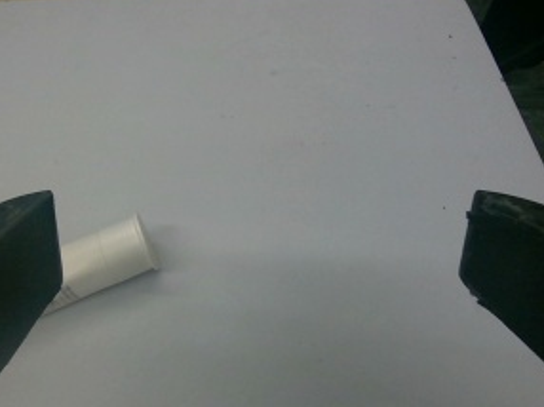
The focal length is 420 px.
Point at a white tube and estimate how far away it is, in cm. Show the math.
Location: (107, 257)
Edges: (82, 240), (101, 288)
Span in pixels = √((101 − 82)² + (288 − 240)²) = 52 px
True span ≈ 2.2 cm
Depth = focal length × true span ÷ span in pixels = 420 × 2.2 ÷ 52 = 17.8 cm
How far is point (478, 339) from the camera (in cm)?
15.6
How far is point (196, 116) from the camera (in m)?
0.26
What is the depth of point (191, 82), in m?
0.28
